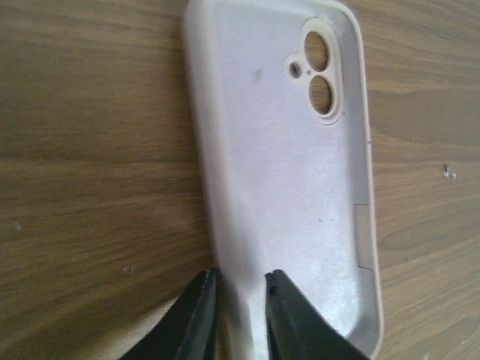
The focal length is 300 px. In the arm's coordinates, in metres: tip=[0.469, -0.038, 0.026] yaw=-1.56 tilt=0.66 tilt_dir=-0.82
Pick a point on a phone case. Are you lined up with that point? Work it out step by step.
Phone case: at (286, 187)
Spot straight below the gripper: (236, 285)
Error right in the picture ≈ 0.022 m
Error up in the picture ≈ 0.033 m
Picture right, in the arm's axes = (cos(yaw), sin(yaw)) = (cos(-1.56), sin(-1.56)) = (0.011, -1.000)
Picture up, in the arm's axes = (-sin(yaw), cos(yaw)) = (1.000, 0.011)
Move = error right × picture right + error up × picture up = 0.022 × (0.011, -1.000) + 0.033 × (1.000, 0.011) = (0.033, -0.022) m
Goal = tip + move = (0.469, -0.038) + (0.033, -0.022) = (0.502, -0.060) m
Length of the move = √(0.033² + (-0.022)²) = 0.040 m
Lined up (within 0.02 m)? 0.040 ≥ 0.02, so no
